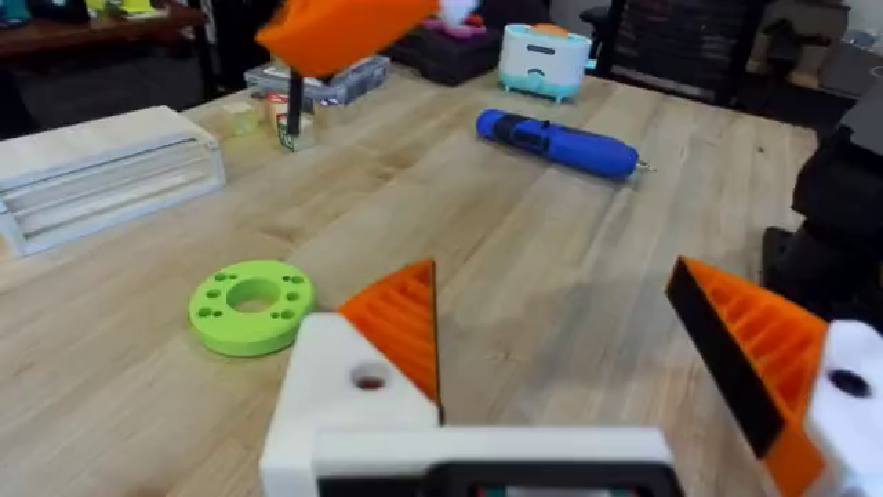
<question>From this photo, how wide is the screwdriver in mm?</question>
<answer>About 42mm</answer>
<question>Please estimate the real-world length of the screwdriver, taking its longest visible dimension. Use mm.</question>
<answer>About 232mm</answer>
